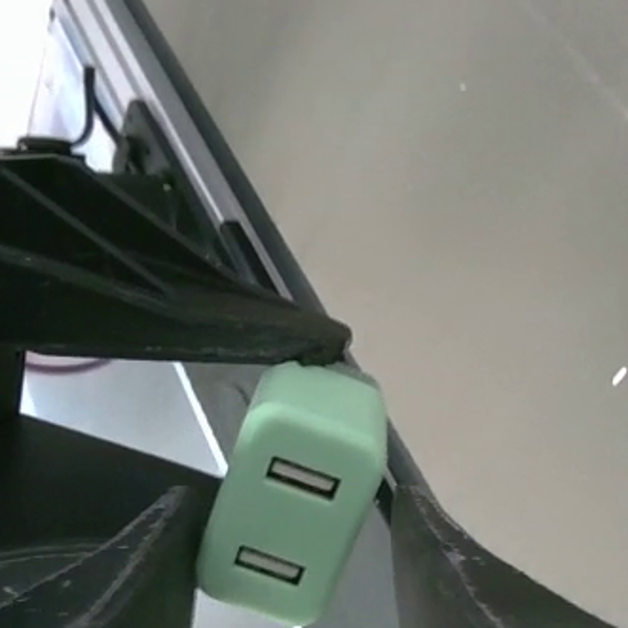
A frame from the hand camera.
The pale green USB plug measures 2.5 centimetres across.
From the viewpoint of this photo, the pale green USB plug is 12.6 centimetres away.
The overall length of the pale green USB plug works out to 4.8 centimetres.
